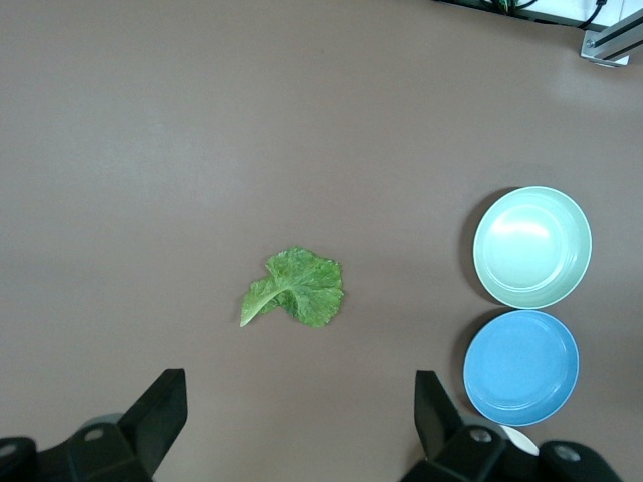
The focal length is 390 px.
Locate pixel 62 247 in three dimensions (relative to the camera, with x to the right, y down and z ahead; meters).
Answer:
(-0.399, 0.003, 0.588)

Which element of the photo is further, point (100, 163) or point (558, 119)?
point (558, 119)

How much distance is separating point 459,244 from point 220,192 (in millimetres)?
391

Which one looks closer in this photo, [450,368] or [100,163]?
[100,163]

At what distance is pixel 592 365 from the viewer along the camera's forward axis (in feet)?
2.210

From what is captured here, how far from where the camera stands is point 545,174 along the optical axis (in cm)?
63.5

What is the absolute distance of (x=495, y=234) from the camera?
2.063 feet

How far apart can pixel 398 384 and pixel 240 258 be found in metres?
0.334

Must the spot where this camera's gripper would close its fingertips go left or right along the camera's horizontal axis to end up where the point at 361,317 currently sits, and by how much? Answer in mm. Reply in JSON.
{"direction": "right", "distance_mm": 70}

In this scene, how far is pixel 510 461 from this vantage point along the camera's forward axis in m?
0.099

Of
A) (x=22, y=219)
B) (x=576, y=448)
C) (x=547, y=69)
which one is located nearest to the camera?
(x=576, y=448)

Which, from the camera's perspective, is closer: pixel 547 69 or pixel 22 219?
pixel 22 219

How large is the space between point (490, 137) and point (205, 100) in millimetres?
450

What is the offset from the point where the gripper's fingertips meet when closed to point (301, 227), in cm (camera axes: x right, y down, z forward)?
(-2.6, -9.0, 44.9)

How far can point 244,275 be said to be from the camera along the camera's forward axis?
61.4 cm

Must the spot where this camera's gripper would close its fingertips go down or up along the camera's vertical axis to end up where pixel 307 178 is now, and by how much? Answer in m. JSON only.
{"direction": "up", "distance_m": 0.167}

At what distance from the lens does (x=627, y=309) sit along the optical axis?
2.194 feet

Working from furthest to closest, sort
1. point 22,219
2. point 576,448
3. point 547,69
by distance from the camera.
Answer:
point 547,69 → point 22,219 → point 576,448

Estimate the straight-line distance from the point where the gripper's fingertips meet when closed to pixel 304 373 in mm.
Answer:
495

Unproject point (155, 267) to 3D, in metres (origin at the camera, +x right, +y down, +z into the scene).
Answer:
(-0.263, 0.035, 0.602)

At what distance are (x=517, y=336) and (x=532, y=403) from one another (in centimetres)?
12.3

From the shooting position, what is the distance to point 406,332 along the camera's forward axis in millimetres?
643

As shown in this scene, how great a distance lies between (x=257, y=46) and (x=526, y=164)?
464 mm

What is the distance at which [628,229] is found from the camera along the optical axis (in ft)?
2.149

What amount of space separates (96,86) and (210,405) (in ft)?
1.706

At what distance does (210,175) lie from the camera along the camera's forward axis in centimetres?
59.5

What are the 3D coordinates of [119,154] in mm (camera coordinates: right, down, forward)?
(-309, -137, 581)
